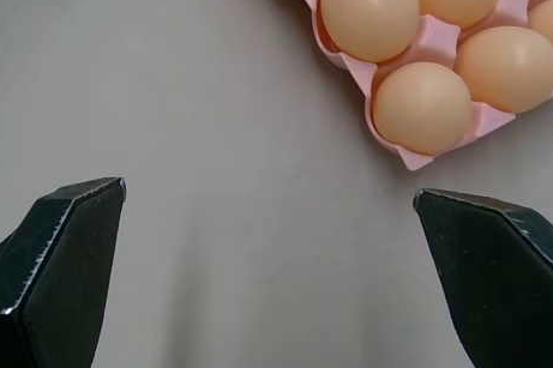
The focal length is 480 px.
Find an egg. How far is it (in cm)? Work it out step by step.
Pixel: (370, 6)
Edges: (320, 6), (418, 6)
Span in pixels = 418 - 320 = 98 px
Actual span ≈ 4.0 cm
Distance = focal length · actual span / span in pixels = 480 · 4.0 / 98 = 19.6 cm
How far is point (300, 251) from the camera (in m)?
0.196
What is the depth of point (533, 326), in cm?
6.7
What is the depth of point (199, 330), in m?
0.180
